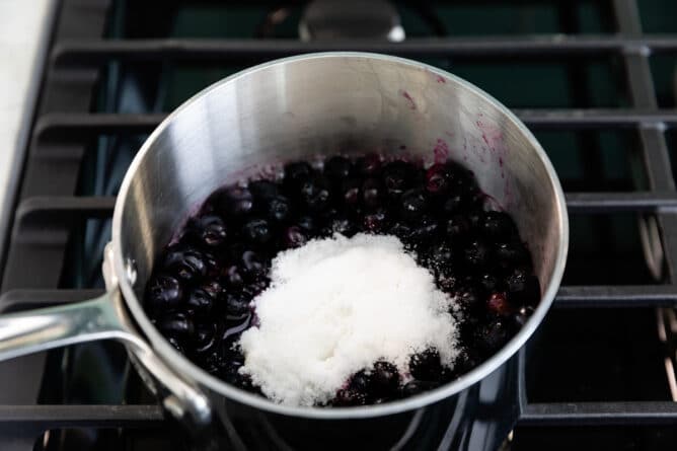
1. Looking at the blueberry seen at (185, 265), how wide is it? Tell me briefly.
About 0.7 inches across.
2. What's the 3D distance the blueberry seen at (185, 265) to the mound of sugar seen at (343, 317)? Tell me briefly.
Roughly 2.6 inches in a straight line.
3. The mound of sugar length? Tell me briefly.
2.9 inches, roughly.
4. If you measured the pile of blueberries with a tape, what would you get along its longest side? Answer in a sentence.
It measures roughly 5.8 inches.
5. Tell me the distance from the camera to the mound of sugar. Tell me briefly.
About 18.8 inches from the camera.
